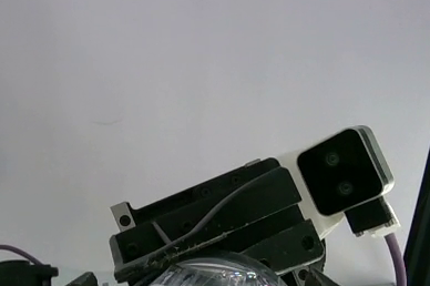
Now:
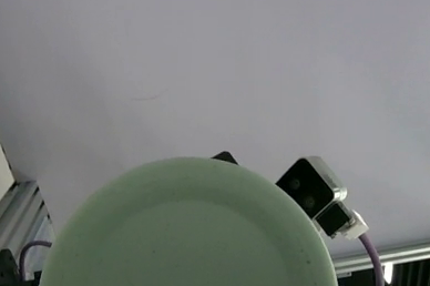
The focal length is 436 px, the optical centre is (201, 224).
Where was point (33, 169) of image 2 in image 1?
out of view
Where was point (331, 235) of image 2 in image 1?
moved
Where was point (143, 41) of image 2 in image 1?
[108, 70]
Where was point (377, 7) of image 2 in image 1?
[312, 80]
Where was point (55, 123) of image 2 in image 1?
[6, 133]
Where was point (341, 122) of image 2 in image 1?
hidden
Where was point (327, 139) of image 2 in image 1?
hidden
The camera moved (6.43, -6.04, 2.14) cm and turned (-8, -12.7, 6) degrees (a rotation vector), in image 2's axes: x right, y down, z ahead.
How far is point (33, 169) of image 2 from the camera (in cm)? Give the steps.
In image 1: out of view, so can't triangulate
Depth ~ 78.0 cm
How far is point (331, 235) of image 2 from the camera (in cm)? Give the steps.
In image 1: it moved, so can't triangulate
Depth ~ 33.3 cm
